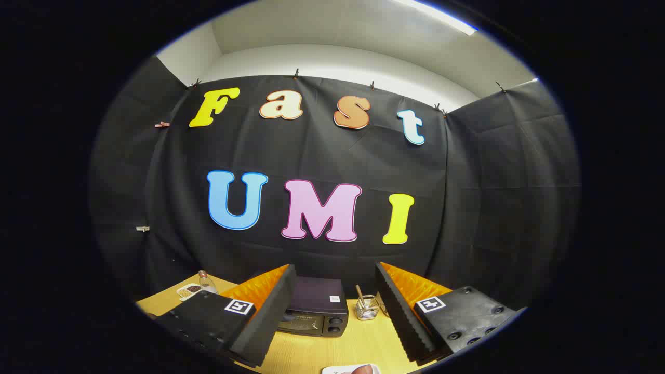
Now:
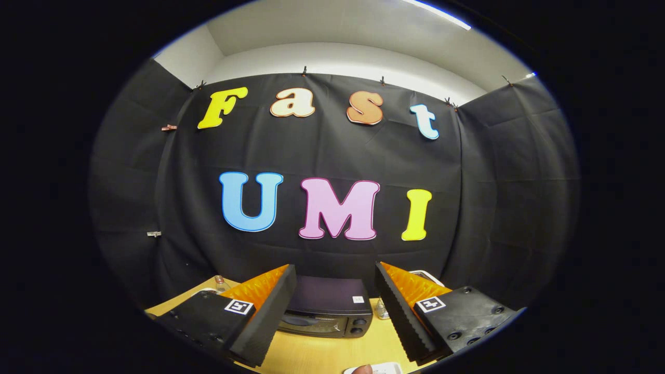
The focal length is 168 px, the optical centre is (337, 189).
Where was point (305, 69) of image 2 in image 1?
[297, 72]
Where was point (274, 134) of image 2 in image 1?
[262, 135]
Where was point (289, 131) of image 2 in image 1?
[276, 132]
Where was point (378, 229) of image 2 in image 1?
[359, 232]
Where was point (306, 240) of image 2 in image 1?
[288, 240]
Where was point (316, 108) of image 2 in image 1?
[304, 111]
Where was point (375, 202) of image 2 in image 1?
[356, 205]
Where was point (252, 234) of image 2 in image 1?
[236, 232]
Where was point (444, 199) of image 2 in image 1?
[427, 204]
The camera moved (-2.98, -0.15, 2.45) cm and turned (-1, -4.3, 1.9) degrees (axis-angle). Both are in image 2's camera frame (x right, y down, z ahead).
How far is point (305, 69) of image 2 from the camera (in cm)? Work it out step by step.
Same point in image 1: (297, 72)
Lens distortion: too large to triangulate
Estimated depth ≈ 103.5 cm
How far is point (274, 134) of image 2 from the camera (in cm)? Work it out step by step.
Same point in image 1: (262, 135)
Lens distortion: too large to triangulate
Estimated depth ≈ 89.4 cm
